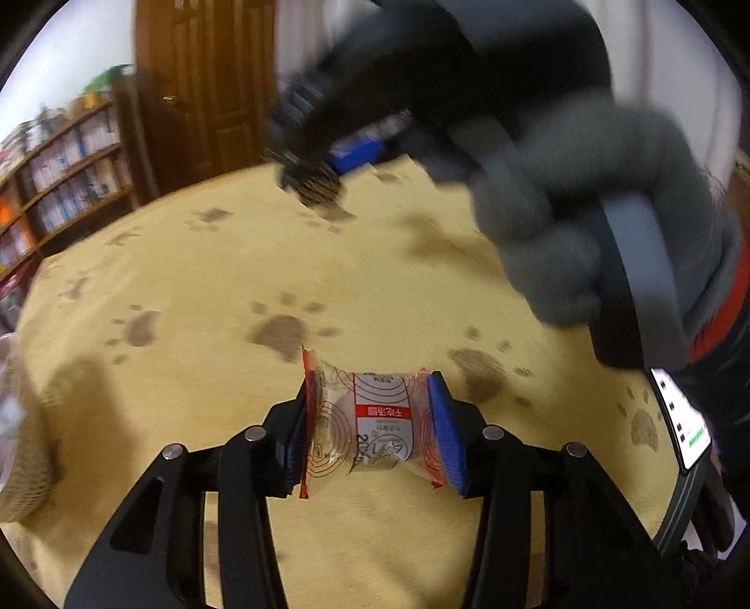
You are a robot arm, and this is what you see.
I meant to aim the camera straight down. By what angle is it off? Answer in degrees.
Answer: Around 44°
